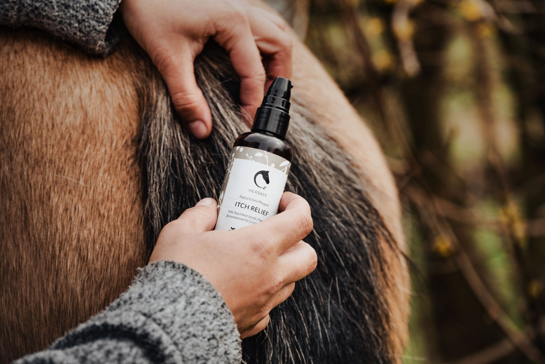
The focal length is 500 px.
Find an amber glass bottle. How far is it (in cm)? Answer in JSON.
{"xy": [258, 164], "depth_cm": 35.4}
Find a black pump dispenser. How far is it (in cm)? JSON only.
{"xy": [274, 110], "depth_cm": 37.4}
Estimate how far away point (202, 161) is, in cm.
42.0
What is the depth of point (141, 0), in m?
0.416
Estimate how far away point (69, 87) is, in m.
0.415
